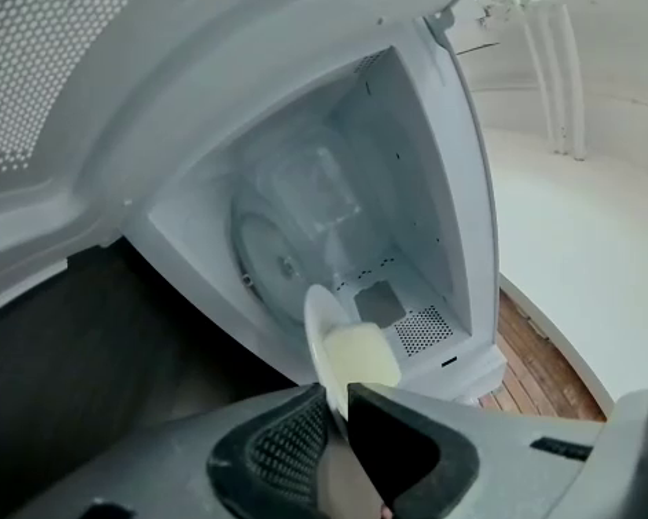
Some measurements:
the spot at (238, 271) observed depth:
7.1 in.
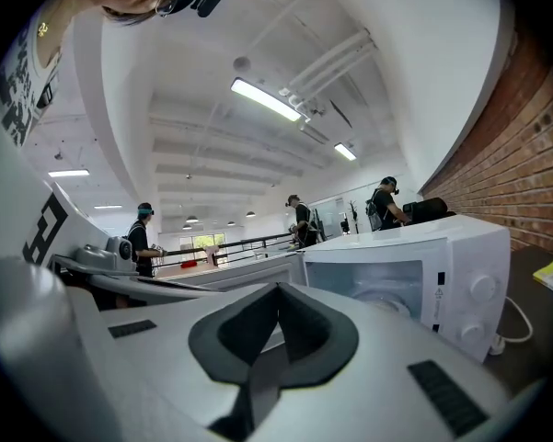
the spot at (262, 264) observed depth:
13.0 in.
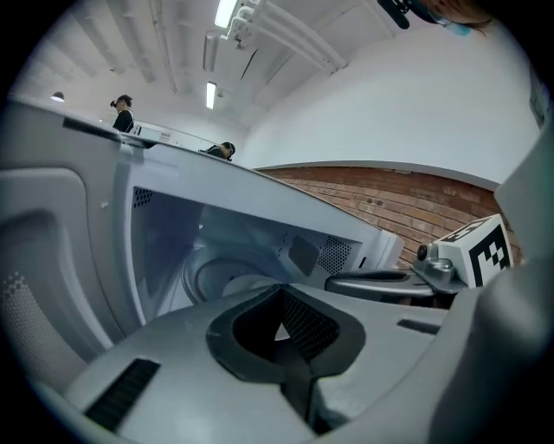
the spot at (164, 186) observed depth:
2.8 in.
